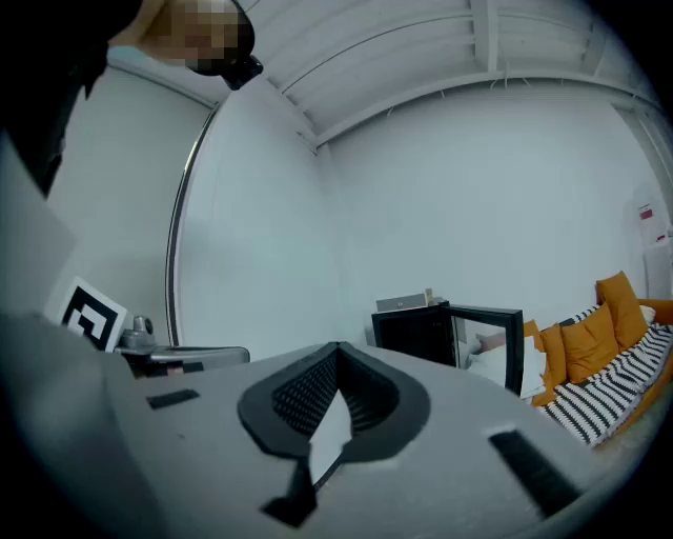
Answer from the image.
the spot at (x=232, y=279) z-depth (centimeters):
55.8
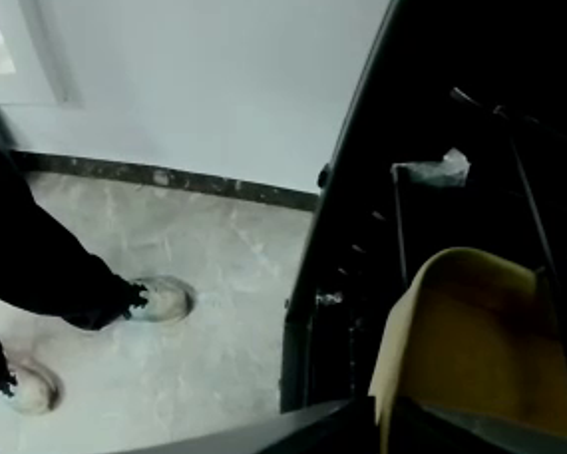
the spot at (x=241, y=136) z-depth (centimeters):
70.7
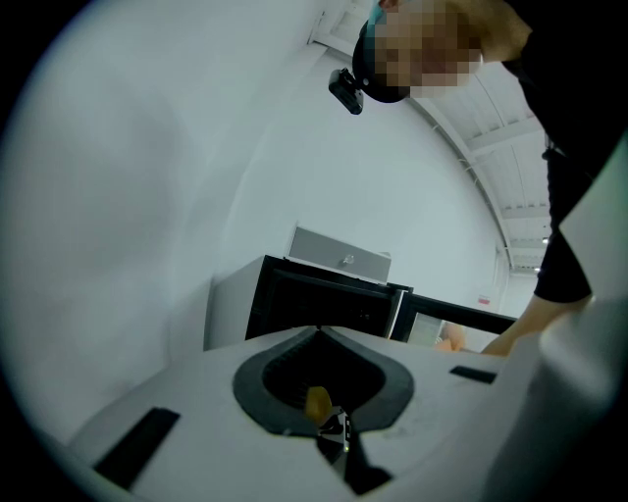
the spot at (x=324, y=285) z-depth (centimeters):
30.3
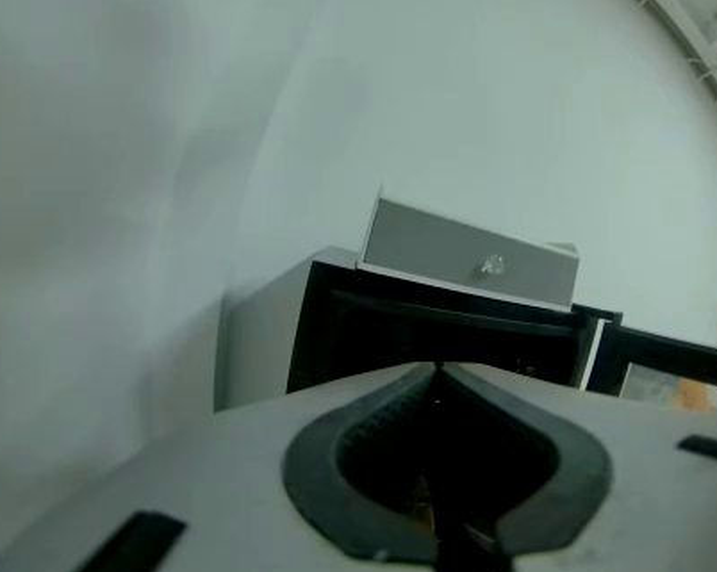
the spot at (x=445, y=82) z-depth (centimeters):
50.5
